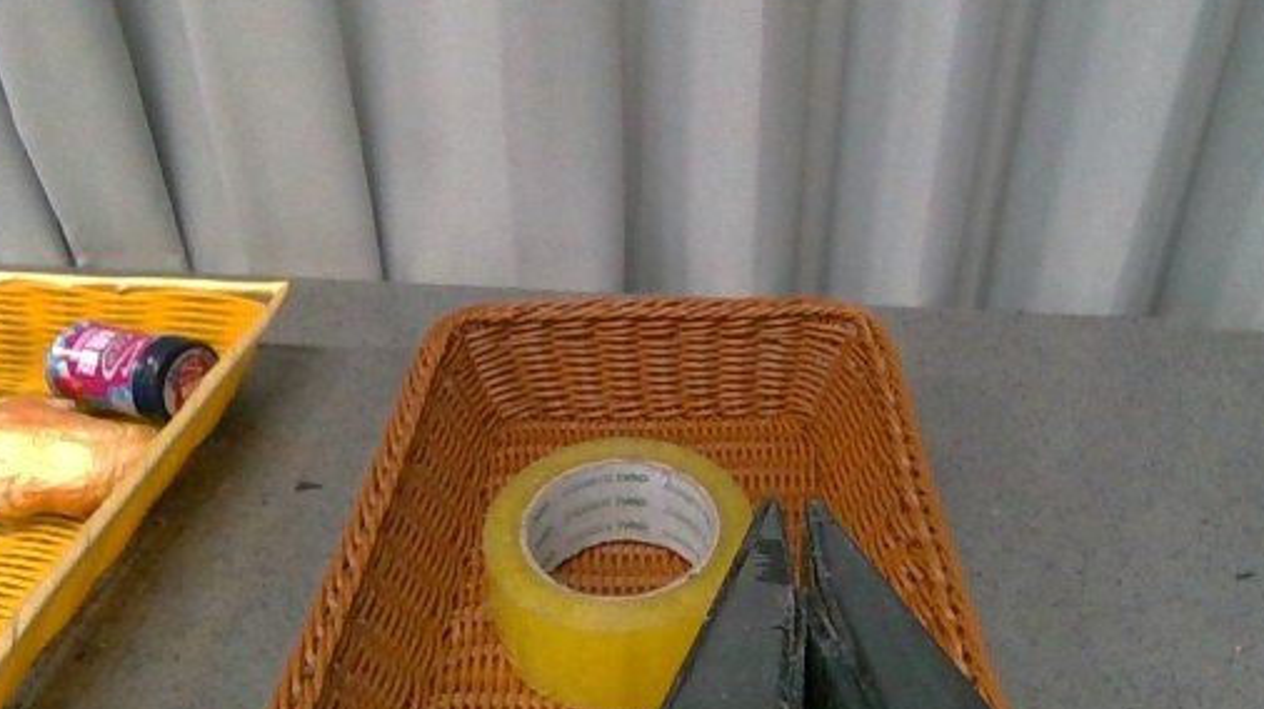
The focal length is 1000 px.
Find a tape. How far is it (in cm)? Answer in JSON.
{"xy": [608, 655], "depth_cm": 36.6}
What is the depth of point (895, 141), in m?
0.650
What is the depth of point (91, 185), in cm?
65.4
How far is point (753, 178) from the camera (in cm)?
65.0
